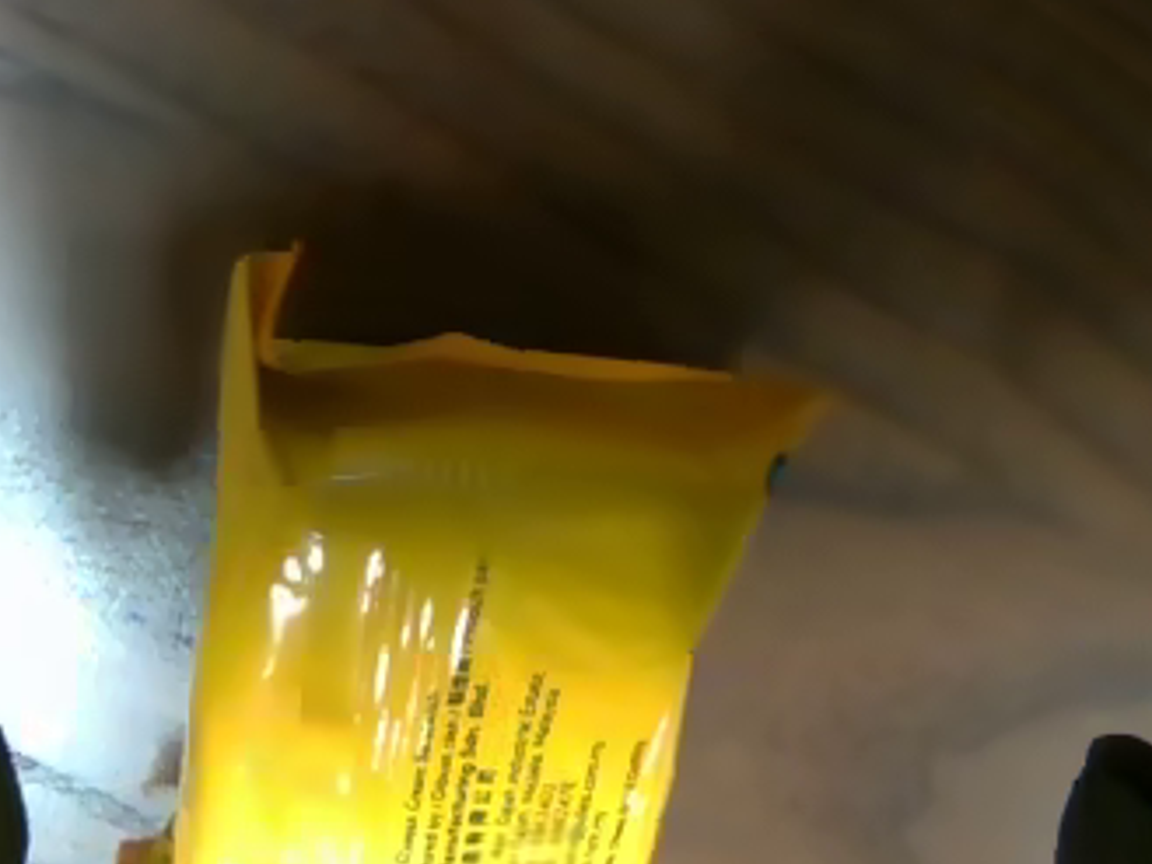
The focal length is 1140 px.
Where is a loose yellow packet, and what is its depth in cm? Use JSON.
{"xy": [453, 648], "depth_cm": 10.2}
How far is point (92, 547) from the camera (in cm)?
12.5
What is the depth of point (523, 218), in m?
0.122
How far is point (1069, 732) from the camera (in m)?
0.156
